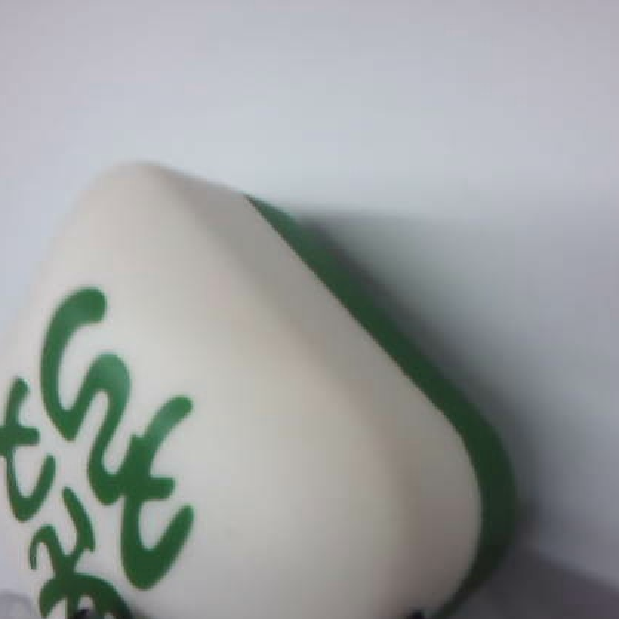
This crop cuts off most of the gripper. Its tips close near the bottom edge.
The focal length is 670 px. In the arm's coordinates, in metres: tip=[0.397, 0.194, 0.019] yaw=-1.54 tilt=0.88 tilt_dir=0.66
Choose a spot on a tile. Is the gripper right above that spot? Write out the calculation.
Tile: pixel (273, 444)
Spot straight below the gripper: (247, 615)
Error right in the image ≈ 0.003 m
Error up in the image ≈ 0.024 m
Image right, in the arm's axes = (cos(yaw), sin(yaw)) = (cos(-1.54), sin(-1.54)) = (0.031, -1.000)
Image up, in the arm's axes = (-sin(yaw), cos(yaw)) = (1.000, 0.031)
Move = error right × image right + error up × image up = 0.003 × (0.031, -1.000) + 0.024 × (1.000, 0.031) = (0.024, -0.002) m
Target = tip + move = (0.397, 0.194) + (0.024, -0.002) = (0.421, 0.192) m
Length of the move = √(0.024² + (-0.002)²) = 0.024 m
Lined up (within 0.02 m)? 0.024 ≥ 0.02, so no
